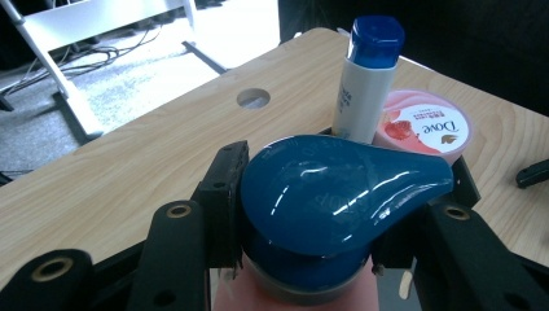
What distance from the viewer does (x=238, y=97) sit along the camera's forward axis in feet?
1.38

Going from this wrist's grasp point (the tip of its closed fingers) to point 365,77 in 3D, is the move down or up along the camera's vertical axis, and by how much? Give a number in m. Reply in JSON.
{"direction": "up", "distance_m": 0.064}

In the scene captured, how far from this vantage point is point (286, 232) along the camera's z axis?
6.8cm

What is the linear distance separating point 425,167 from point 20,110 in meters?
1.87

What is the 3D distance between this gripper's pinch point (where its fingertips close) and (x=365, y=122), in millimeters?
141

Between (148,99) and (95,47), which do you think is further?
(95,47)

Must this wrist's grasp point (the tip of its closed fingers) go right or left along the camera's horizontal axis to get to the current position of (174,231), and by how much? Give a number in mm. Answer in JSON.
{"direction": "left", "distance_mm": 33}

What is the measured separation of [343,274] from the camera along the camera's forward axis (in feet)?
0.26

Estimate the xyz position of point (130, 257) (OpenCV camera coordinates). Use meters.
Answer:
(-0.035, 0.024, 0.068)

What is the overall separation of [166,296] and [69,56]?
214.9 centimetres

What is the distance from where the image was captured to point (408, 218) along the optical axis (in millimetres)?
78

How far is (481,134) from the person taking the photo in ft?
1.17

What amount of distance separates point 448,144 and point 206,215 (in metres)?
0.25

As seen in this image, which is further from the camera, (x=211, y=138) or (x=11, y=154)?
(x=11, y=154)

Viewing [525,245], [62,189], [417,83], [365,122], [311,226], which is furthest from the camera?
[417,83]

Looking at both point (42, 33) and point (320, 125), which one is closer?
point (320, 125)

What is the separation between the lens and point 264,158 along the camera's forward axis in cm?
7.9

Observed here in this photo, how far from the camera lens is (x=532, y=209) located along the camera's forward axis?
0.933 feet

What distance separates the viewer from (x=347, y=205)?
69mm

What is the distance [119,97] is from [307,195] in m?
1.60

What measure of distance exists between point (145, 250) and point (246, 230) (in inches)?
1.20

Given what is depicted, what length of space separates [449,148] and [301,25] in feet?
4.40

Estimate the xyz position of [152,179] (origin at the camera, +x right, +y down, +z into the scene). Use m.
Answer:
(-0.142, 0.027, 0.325)

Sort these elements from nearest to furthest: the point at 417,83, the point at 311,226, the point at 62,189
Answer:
the point at 311,226, the point at 62,189, the point at 417,83

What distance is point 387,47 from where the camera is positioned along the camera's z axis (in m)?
0.18

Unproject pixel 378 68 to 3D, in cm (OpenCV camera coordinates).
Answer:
(7.2, -6.1, 19.5)

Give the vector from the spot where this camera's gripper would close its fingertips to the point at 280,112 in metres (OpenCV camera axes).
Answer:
(-0.002, -0.069, 0.282)
